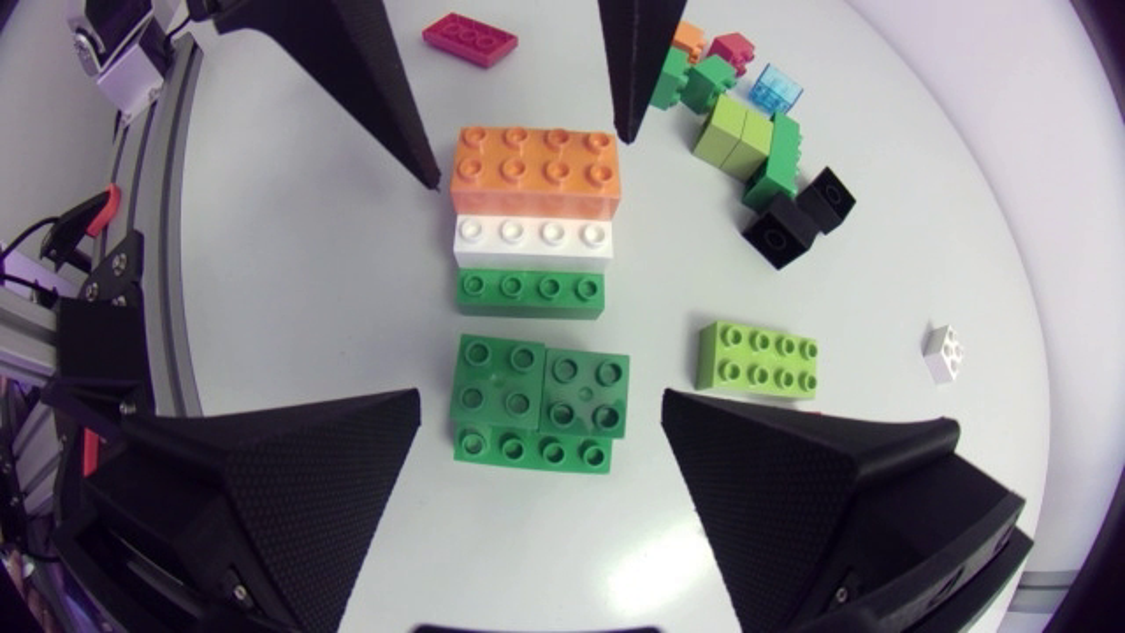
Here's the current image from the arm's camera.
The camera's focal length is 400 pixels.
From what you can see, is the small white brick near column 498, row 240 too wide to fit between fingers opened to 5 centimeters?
No.
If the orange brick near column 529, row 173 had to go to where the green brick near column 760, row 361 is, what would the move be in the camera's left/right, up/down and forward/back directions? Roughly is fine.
Right: 11 centimeters, then down: 8 centimeters, then forward: 2 centimeters.
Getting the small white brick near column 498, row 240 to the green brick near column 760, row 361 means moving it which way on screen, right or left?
Right.
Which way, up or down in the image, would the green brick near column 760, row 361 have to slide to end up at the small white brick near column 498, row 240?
Up.
